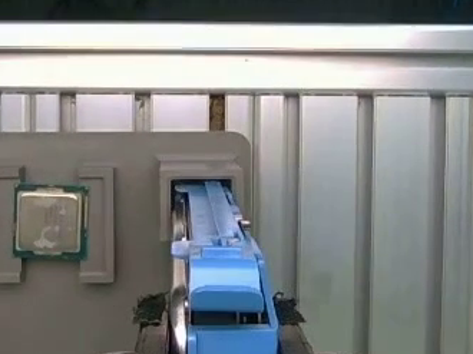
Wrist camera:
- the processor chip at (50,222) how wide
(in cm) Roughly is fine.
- Roughly 3 cm
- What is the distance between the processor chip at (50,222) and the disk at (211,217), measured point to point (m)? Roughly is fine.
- Roughly 0.12 m
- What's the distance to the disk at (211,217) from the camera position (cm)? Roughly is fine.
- Roughly 19 cm
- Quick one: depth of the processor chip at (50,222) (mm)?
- Roughly 281 mm
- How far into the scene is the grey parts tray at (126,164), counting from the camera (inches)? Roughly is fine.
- Roughly 12 in
